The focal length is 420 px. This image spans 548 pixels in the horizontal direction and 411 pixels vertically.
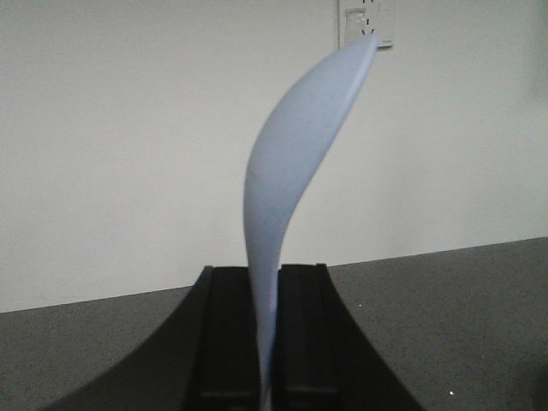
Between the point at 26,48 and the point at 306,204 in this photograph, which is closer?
the point at 26,48

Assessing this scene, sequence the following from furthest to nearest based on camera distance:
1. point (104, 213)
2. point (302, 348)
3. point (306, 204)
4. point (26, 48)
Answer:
point (306, 204) → point (104, 213) → point (26, 48) → point (302, 348)

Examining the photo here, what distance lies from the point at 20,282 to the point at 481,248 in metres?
0.78

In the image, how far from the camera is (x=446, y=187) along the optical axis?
0.73 metres

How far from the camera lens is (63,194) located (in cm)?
63.7

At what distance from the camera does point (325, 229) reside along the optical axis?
2.374 feet

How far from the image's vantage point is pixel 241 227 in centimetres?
69.8

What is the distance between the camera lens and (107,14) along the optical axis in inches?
22.71

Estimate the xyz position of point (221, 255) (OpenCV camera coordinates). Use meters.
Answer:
(-0.070, 0.113, 0.706)

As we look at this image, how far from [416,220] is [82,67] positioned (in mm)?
588

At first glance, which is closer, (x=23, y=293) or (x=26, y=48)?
(x=26, y=48)

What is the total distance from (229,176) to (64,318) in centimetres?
33.1

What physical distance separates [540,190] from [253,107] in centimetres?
54.5

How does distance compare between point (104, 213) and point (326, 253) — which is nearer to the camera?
point (104, 213)

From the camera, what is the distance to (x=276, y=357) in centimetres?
8.6

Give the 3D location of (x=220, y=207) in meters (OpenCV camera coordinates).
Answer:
(-0.069, 0.032, 0.681)

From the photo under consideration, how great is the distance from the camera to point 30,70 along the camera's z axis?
582 mm

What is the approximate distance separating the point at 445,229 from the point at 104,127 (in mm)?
598

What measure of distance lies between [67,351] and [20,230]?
7.75 inches

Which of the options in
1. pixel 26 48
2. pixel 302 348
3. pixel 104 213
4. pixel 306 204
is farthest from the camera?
pixel 306 204

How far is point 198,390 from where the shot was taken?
72 millimetres

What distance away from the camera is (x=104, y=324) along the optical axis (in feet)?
2.06

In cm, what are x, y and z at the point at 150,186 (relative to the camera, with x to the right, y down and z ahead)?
(-17.4, -0.2, 65.3)
